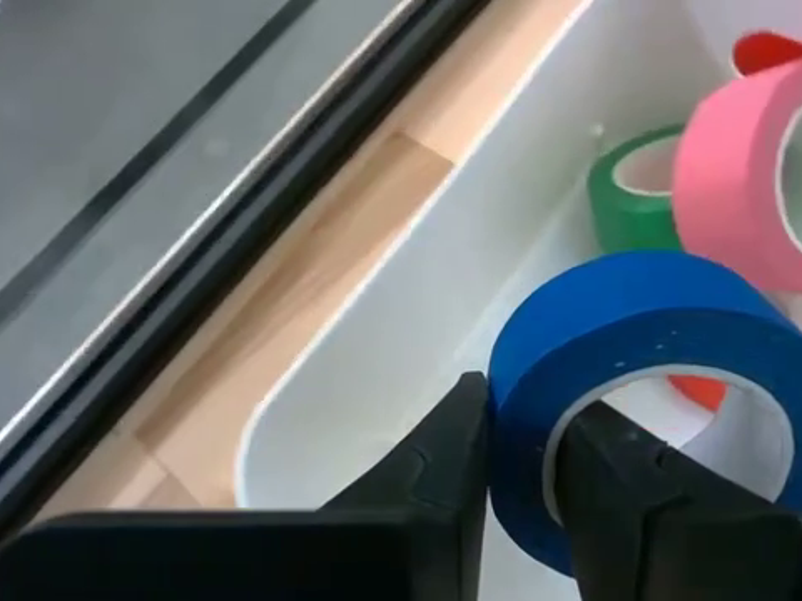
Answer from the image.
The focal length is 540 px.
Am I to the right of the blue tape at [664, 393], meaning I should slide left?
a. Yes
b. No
b.
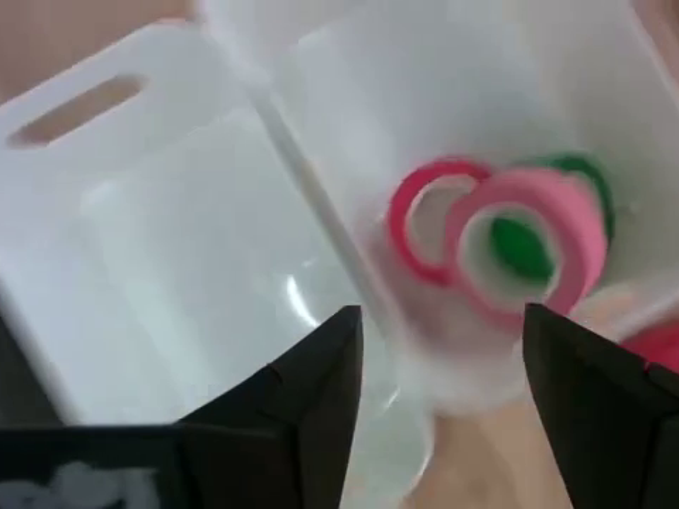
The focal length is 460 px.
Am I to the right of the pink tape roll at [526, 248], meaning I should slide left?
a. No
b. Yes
a.
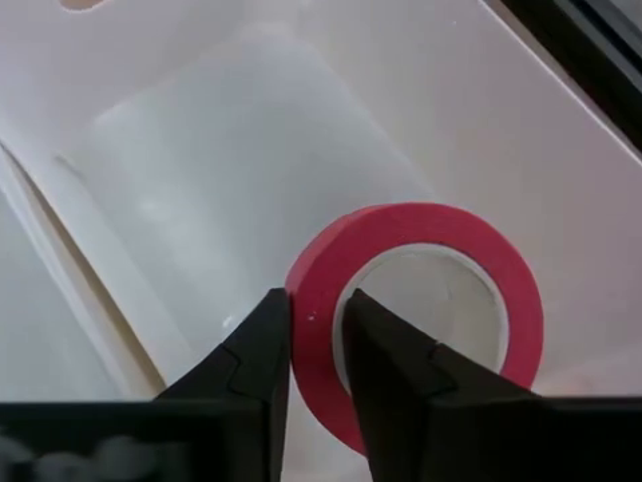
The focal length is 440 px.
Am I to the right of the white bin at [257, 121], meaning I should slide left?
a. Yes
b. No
a.
